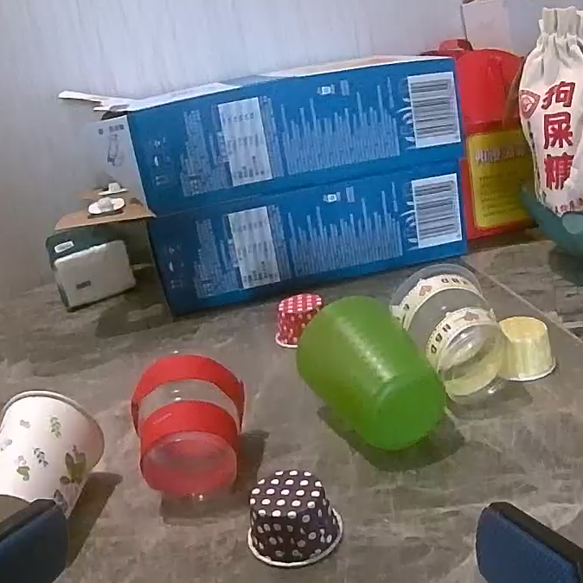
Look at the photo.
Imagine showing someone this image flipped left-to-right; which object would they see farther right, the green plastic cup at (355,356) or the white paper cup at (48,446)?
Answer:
the white paper cup
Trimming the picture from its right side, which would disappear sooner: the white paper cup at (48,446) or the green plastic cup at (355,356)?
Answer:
the green plastic cup
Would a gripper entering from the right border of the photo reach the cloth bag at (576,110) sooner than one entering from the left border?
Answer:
yes
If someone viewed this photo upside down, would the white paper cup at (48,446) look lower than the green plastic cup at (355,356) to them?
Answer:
no
